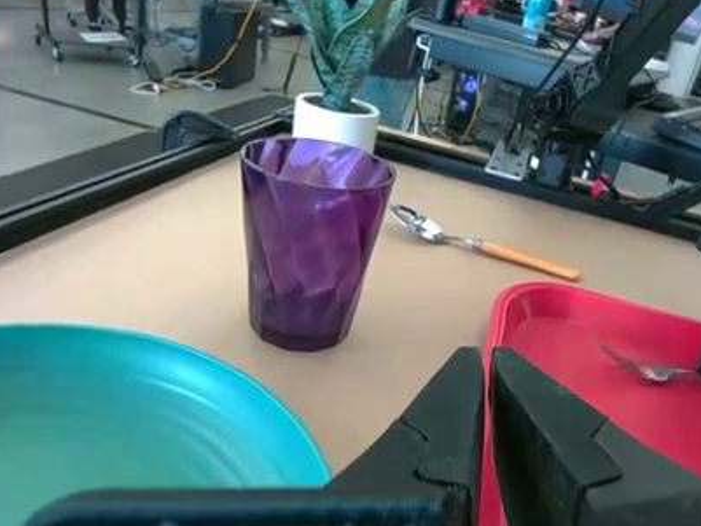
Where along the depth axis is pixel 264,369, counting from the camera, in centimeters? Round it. 36 centimeters
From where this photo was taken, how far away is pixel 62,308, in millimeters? 386 millimeters
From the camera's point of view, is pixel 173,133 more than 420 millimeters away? yes
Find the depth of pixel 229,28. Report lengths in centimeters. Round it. 482 centimeters
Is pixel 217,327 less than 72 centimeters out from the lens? yes
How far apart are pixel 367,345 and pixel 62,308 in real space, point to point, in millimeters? 195 millimeters
